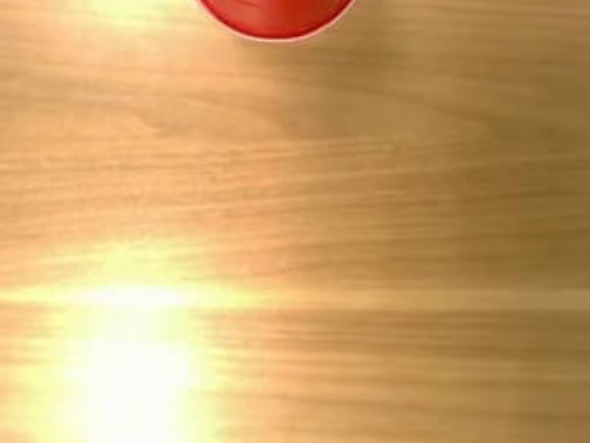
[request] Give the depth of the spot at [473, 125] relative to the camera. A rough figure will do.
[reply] roughly 345 millimetres
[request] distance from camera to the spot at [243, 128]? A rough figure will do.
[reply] roughly 343 millimetres
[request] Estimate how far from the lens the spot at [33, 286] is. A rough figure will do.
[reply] roughly 340 millimetres
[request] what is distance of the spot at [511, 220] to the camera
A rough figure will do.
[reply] roughly 344 millimetres
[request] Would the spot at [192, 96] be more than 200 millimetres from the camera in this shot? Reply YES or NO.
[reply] YES
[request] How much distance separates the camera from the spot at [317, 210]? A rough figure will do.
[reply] roughly 343 millimetres
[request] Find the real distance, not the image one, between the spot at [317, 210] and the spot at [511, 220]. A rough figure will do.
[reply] roughly 99 millimetres
